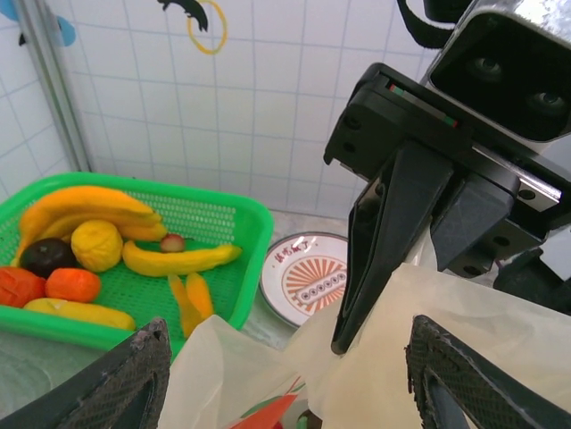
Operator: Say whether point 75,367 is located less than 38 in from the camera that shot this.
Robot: Yes
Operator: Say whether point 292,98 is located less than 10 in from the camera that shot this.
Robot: No
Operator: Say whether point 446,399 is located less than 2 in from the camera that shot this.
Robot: No
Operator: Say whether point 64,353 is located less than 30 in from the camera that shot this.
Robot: Yes
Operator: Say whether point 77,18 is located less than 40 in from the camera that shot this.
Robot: Yes
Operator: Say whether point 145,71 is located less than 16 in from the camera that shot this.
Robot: No
